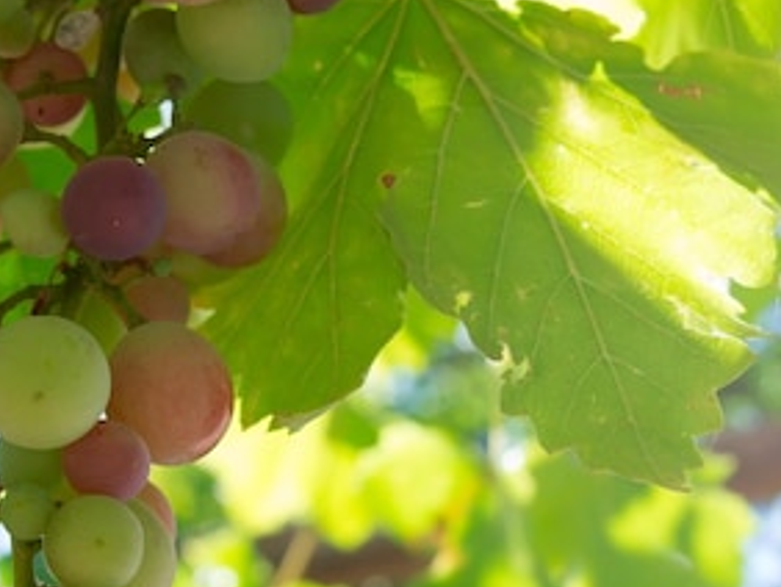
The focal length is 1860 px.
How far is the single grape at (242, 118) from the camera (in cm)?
36.9
